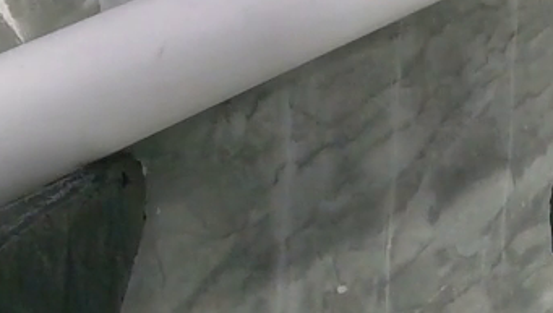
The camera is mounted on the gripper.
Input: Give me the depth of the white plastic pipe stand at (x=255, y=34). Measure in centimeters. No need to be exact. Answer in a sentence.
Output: Relative to the camera, the white plastic pipe stand at (x=255, y=34) sits at a depth of 13 centimeters.
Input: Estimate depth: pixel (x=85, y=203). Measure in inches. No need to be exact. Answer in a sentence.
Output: From the viewpoint of this photo, pixel (x=85, y=203) is 5 inches away.
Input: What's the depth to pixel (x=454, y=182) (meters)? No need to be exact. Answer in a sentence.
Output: The range from the camera to pixel (x=454, y=182) is 0.18 meters.
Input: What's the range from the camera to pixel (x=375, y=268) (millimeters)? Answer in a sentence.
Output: Relative to the camera, pixel (x=375, y=268) sits at a depth of 182 millimeters.
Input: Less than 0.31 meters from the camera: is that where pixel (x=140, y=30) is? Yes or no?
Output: yes
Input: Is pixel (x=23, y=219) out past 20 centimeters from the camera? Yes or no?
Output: no
